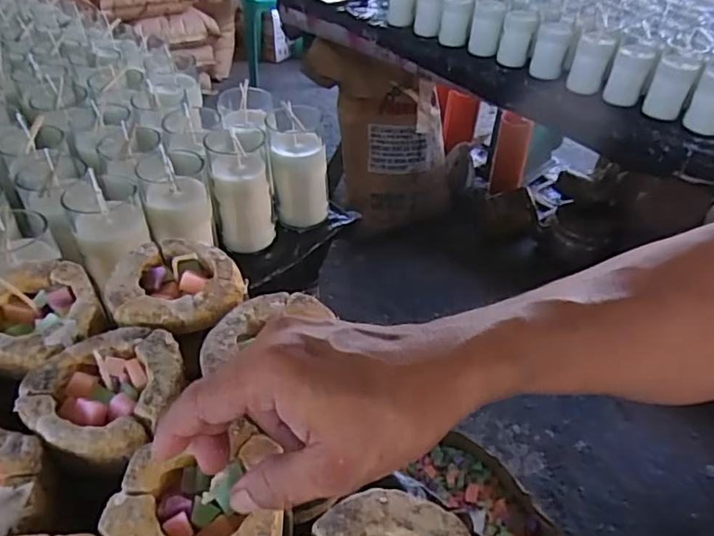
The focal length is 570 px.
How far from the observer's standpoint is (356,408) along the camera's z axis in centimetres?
24.7

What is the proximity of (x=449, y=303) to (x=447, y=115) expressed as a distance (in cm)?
58.0

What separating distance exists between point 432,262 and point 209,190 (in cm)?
115.0

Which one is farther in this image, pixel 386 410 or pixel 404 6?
pixel 404 6

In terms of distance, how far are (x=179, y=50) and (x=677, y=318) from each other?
215.0 centimetres

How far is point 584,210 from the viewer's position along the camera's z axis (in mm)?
1662

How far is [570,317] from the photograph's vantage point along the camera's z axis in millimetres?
297

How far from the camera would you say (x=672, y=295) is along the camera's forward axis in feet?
1.00

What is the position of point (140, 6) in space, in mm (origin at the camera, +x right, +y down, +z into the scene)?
(-759, -915, 1985)

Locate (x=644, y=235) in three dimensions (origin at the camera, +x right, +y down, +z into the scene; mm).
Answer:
(810, -91, 1600)

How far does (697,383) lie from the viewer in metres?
0.32

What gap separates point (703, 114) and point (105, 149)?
947mm

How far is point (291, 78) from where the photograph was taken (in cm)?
261.9

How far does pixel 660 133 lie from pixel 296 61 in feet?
6.45

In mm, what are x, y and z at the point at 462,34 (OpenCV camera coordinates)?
(228, -506, 1230)

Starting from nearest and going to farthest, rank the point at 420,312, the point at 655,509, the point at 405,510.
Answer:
1. the point at 405,510
2. the point at 655,509
3. the point at 420,312

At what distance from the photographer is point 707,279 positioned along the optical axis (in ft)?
1.01

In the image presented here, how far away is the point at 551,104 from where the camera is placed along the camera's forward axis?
1.13 metres

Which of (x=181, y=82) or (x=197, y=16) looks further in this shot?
(x=197, y=16)

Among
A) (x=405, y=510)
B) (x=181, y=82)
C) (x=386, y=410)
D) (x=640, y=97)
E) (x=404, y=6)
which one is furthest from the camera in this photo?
(x=404, y=6)

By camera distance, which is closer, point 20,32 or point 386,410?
point 386,410

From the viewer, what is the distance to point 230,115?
2.253ft

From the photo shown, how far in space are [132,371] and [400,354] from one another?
0.18m
